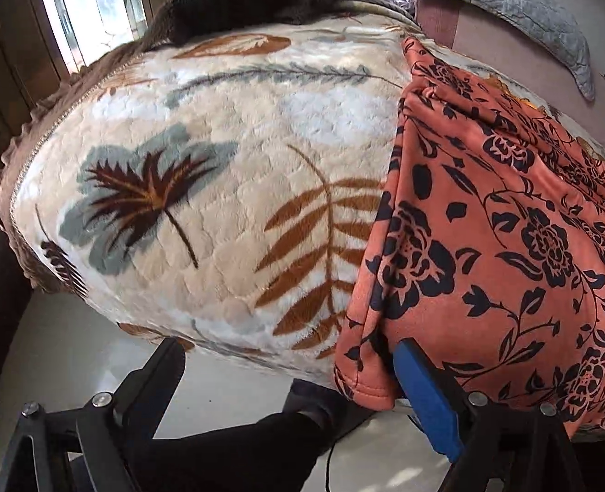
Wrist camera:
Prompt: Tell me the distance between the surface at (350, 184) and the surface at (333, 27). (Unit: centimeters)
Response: ~42.4 centimeters

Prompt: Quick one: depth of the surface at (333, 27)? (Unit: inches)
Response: ~15.7 inches

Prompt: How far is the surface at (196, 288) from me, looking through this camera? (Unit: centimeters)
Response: ~16.7 centimeters

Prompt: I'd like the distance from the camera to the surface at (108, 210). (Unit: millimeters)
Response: ~174 millimeters

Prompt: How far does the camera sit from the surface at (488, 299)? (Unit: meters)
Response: ~0.148 meters

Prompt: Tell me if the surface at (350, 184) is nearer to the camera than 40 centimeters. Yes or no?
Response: Yes

